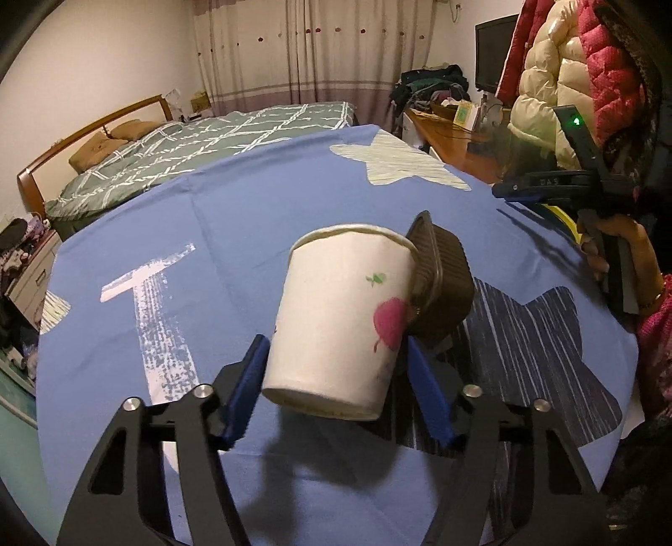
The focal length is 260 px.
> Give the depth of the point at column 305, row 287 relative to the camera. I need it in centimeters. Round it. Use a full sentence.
In camera coordinates, the point at column 305, row 287 has a depth of 11 centimeters.
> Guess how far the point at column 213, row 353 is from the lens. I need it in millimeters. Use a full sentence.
From the lens, the point at column 213, row 353 is about 151 millimeters away.
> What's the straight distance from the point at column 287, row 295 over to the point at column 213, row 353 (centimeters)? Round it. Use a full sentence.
Measured point to point, the point at column 287, row 295 and the point at column 213, row 353 are 8 centimeters apart.
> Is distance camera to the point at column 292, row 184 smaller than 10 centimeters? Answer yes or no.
No
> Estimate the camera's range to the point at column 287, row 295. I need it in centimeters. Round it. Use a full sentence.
The distance between the lens and the point at column 287, row 295 is 11 centimeters.
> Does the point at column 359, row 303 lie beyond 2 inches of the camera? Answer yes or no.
Yes
